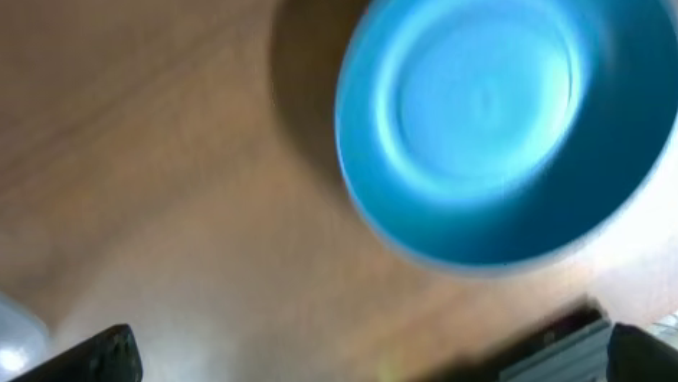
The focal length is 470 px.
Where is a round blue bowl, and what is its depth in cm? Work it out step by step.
Pixel: (510, 85)
Endpoints: (338, 85), (677, 109)
Size in the image = √((677 - 338)² + (109 - 85)²) = 340 px
Physical size ≈ 19.8 cm
Depth = focal length × physical size / size in the image = 470 × 19.8 / 340 = 27.4 cm
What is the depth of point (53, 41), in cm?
26.3
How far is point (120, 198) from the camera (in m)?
0.305
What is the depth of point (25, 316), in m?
0.334
